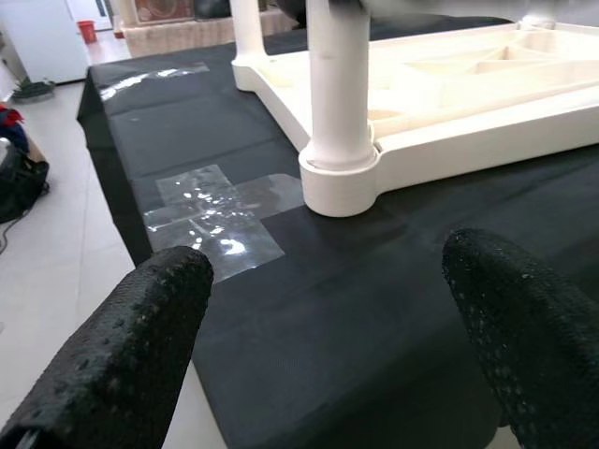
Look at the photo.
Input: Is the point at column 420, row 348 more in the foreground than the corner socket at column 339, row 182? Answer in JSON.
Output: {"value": true}
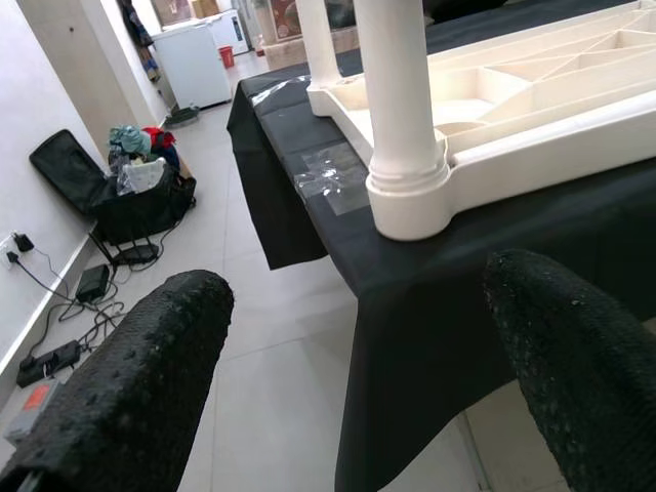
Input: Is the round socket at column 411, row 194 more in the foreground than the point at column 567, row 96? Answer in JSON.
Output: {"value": true}
